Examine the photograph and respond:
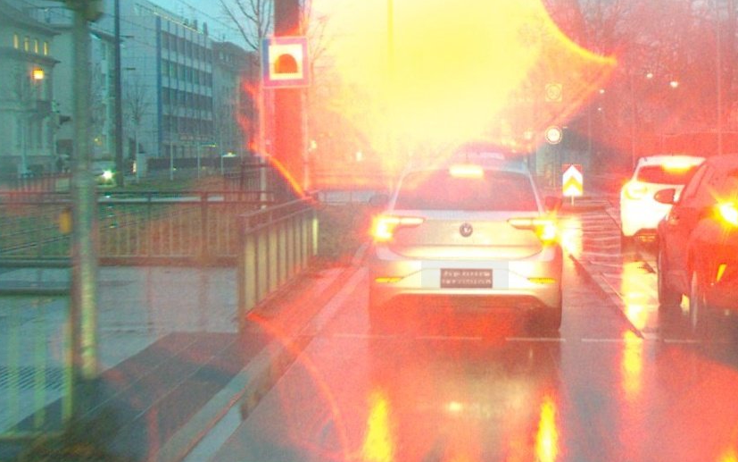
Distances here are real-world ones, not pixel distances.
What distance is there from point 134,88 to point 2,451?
11.0 meters

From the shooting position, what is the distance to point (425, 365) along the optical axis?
12.0 metres

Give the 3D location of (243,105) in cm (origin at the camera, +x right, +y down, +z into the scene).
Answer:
(-154, -148, 1793)

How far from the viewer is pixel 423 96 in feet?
58.8

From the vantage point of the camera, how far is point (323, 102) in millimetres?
17937

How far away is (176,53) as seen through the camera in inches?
699

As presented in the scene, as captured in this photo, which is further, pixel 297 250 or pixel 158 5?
pixel 158 5

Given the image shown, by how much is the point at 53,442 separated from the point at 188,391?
201cm

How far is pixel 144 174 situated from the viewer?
58.6ft

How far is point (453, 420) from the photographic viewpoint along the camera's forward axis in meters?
11.9

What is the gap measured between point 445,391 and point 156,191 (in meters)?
8.48

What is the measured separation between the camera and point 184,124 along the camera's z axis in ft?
58.7

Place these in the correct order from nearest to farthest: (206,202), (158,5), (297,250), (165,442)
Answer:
(165,442), (297,250), (158,5), (206,202)

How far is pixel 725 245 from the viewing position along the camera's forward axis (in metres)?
11.2

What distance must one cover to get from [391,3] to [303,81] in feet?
4.69

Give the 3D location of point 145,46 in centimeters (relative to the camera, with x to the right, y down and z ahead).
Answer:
(-272, -214, 1779)

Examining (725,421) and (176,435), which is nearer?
(176,435)

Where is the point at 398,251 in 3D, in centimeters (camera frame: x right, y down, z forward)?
(25, 16, 1206)

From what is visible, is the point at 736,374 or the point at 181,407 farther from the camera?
the point at 736,374

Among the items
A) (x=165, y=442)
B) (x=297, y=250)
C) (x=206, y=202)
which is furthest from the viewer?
(x=206, y=202)

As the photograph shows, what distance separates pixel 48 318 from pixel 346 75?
11.0 m

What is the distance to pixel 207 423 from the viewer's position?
26.9ft

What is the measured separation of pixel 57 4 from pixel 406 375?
428 cm
